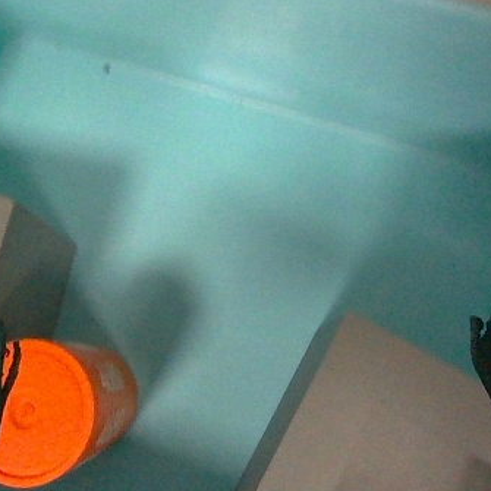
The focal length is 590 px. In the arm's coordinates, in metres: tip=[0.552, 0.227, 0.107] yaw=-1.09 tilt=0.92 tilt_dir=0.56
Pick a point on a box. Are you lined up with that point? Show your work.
Box: pixel (270, 145)
Going straight down, the gripper lands at: (229, 390)
Error right in the image ≈ 0.024 m
Error up in the image ≈ 0.118 m
Image right, in the arm's axes = (cos(yaw), sin(yaw)) = (cos(-1.09), sin(-1.09)) = (0.462, -0.887)
Image up, in the arm's axes = (-sin(yaw), cos(yaw)) = (0.887, 0.462)
Move = error right × image right + error up × image up = 0.024 × (0.462, -0.887) + 0.118 × (0.887, 0.462) = (0.116, 0.033) m
New position = tip + move = (0.552, 0.227) + (0.116, 0.033) = (0.668, 0.260) m
Distance to move = √(0.116² + 0.033²) = 0.121 m
Lined up (within 0.02 m)? 0.121 ≥ 0.02, so no
